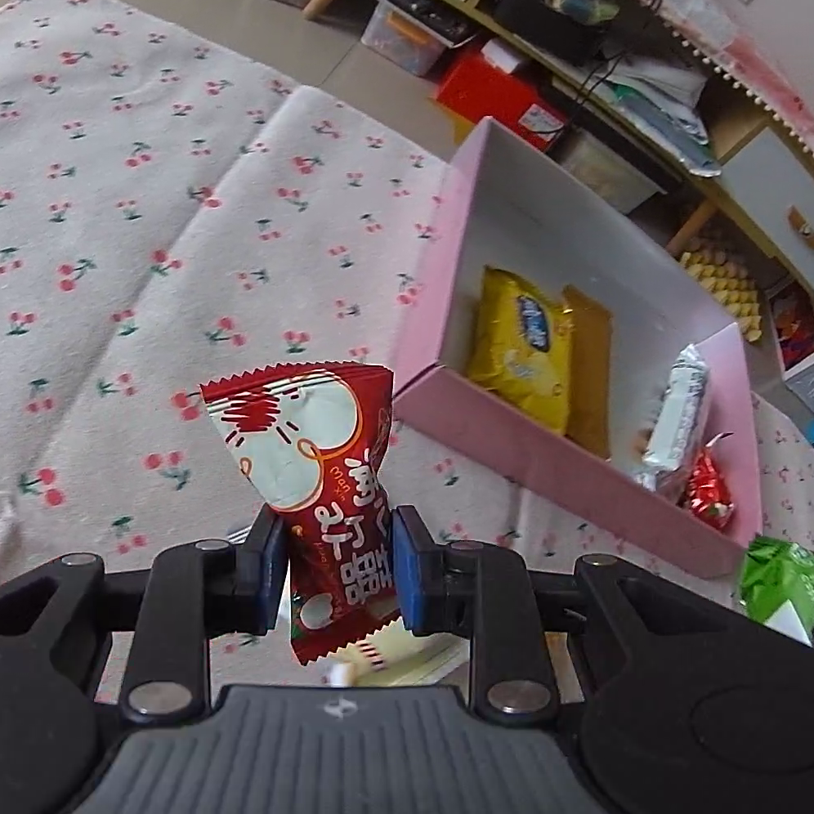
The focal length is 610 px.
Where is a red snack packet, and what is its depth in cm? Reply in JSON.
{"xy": [319, 469], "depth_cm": 13.3}
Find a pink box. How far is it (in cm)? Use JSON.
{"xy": [548, 457], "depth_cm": 25.2}
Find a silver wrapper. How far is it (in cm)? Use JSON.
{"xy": [683, 424], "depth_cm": 31.3}
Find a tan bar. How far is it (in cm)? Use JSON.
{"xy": [589, 363], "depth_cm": 31.9}
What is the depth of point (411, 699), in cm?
6.0
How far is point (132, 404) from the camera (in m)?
0.219
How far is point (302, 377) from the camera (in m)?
0.140
